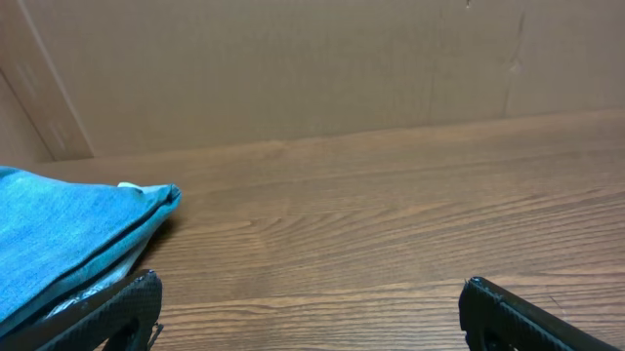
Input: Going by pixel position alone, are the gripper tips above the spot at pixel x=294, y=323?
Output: Yes.
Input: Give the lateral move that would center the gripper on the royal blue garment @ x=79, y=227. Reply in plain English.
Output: The lateral offset of the royal blue garment from the gripper fingertips is 24.4 cm to the left.
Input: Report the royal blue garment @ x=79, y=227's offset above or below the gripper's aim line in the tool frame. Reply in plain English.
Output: In the end effector's frame, the vertical correction needed to align with the royal blue garment @ x=79, y=227 is 12.0 cm down.
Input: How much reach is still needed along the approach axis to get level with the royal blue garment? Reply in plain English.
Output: The axial distance from the jaws to the royal blue garment is 19.9 cm.
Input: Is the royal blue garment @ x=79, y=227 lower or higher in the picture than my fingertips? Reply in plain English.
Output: In the picture, the royal blue garment @ x=79, y=227 appears higher than the fingertips.
